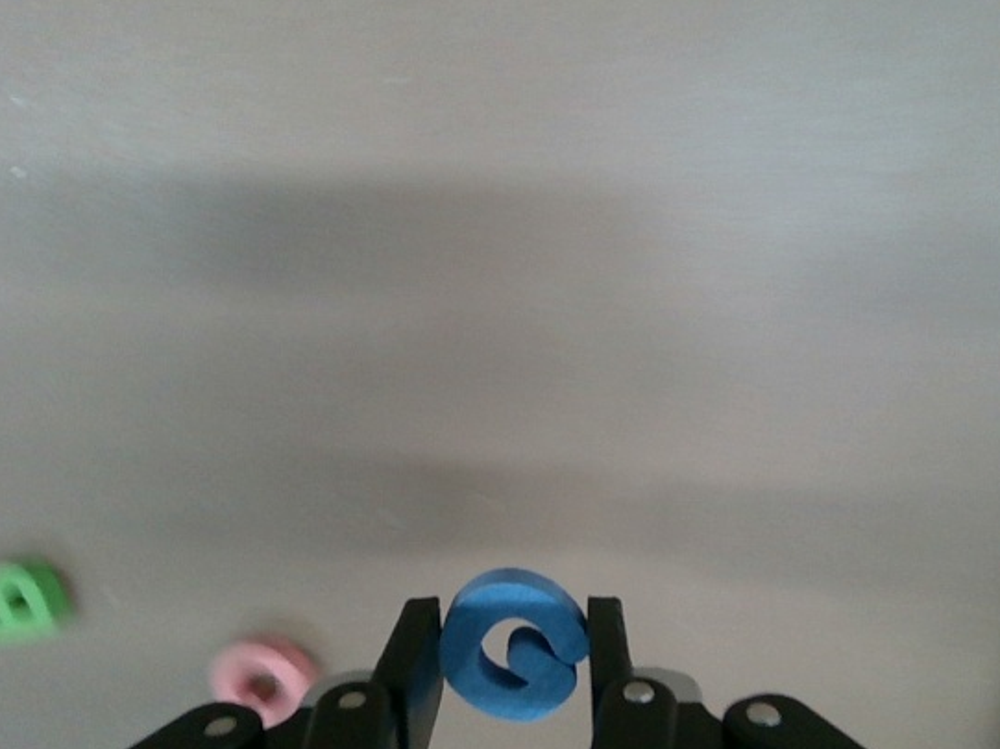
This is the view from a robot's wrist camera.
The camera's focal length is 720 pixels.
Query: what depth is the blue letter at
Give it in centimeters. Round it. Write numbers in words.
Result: fifteen centimetres
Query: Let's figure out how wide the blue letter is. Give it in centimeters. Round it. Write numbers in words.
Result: three centimetres
